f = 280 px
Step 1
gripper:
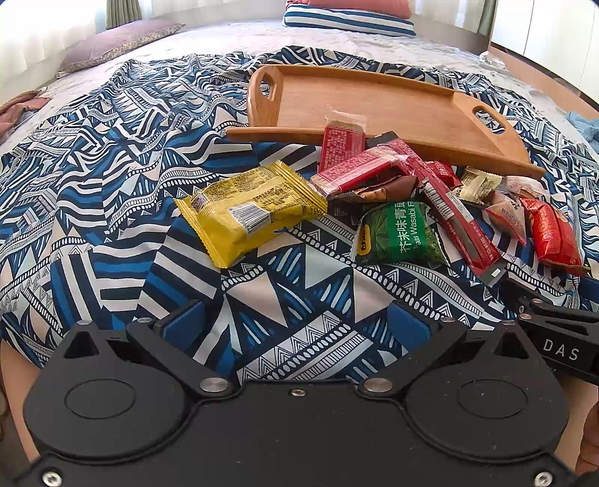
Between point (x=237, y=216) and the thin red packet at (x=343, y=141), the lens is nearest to point (x=237, y=216).
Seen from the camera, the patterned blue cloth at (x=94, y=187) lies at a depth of 205 millimetres.
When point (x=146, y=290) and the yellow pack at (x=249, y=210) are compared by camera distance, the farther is the yellow pack at (x=249, y=210).
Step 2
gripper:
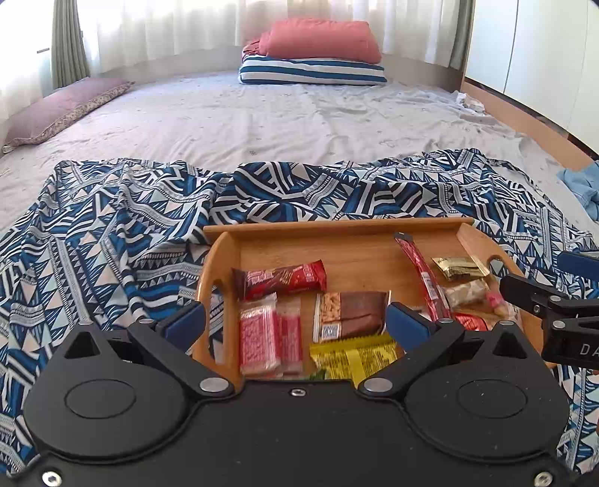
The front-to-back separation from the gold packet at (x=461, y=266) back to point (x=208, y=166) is 171 millimetres.
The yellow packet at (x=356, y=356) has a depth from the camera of 201 millimetres.
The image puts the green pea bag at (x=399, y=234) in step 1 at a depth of 163 millimetres.
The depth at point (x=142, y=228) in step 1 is 173 millimetres.
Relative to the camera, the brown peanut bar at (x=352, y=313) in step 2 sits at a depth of 236 millimetres.
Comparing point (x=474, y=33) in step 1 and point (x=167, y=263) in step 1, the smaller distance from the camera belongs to point (x=167, y=263) in step 1.
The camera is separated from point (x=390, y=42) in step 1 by 842 millimetres.
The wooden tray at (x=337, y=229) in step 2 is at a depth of 326 millimetres.
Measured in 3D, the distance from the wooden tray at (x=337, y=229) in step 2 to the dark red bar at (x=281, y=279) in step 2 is 102 millimetres.
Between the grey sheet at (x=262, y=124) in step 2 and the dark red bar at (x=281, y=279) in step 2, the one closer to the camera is the dark red bar.
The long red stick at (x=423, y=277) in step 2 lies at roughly 260 millimetres from the camera.
